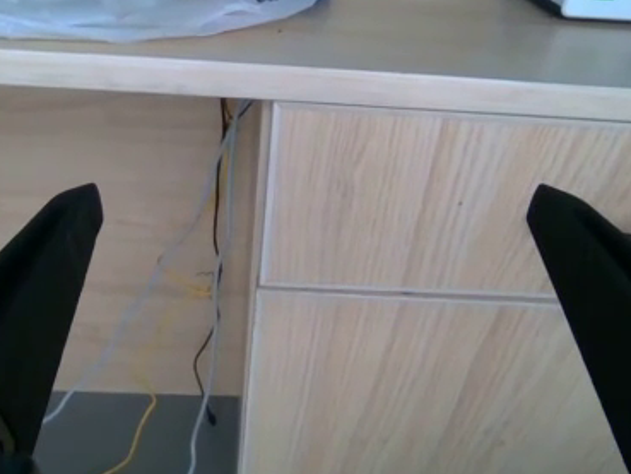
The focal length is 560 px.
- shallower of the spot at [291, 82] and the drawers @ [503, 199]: spot at [291, 82]
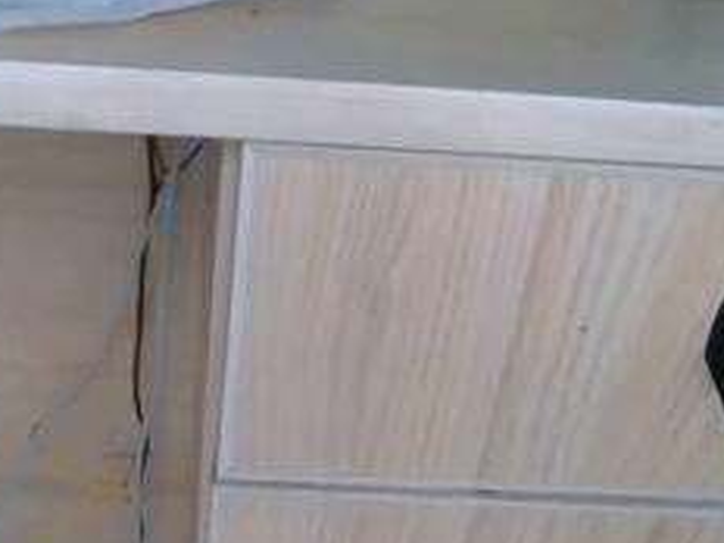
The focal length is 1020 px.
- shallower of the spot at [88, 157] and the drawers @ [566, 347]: drawers @ [566, 347]
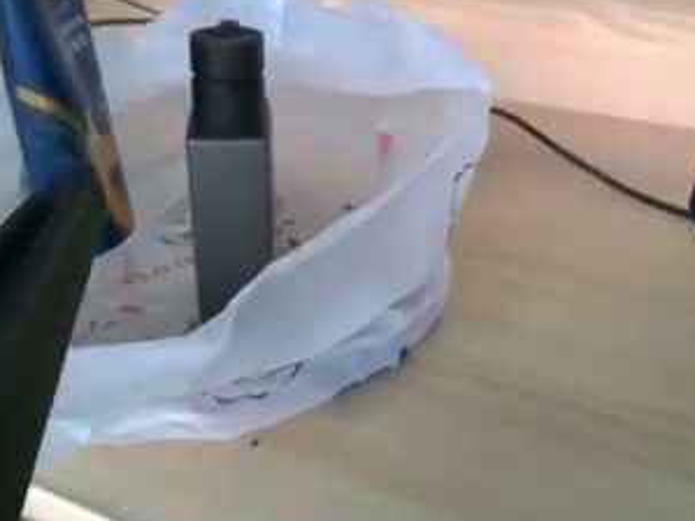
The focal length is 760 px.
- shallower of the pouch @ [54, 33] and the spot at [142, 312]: pouch @ [54, 33]
